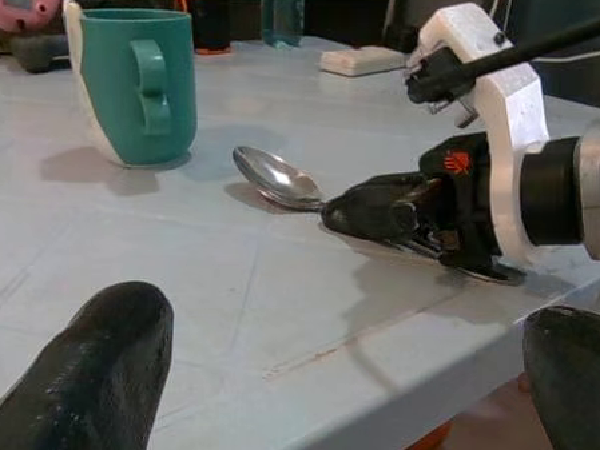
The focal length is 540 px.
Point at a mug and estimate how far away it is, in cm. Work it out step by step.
Pixel: (131, 54)
Edges: (78, 84), (194, 77)
Size in pixels = √((194 − 78)² + (84 − 77)²) = 116 px
Actual size ≈ 7.5 cm
Distance = focal length × actual size / size in pixels = 540 × 7.5 / 116 = 34.9 cm
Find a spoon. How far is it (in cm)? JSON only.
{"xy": [282, 183], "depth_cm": 34.1}
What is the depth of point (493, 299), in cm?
25.5
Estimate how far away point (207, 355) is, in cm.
21.3
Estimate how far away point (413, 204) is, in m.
0.255
